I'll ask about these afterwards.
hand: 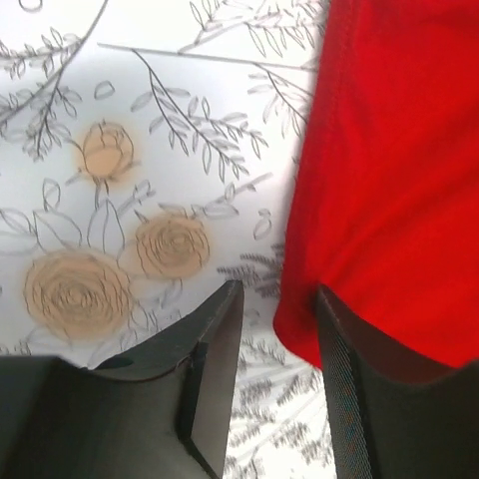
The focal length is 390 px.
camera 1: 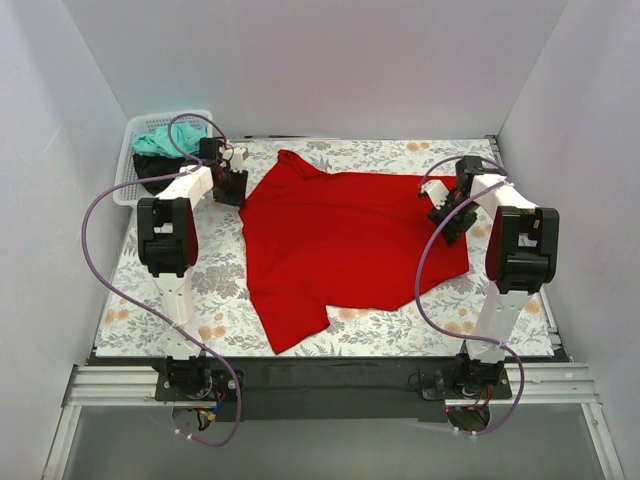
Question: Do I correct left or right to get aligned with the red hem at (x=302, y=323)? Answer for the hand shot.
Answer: Right

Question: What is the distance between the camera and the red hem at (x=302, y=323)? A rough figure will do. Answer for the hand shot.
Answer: 157 millimeters

